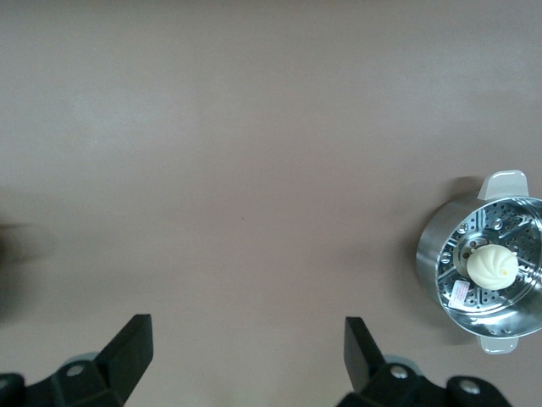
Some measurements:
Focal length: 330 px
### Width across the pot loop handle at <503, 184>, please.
About 41 mm

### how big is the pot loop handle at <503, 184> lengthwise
About 68 mm

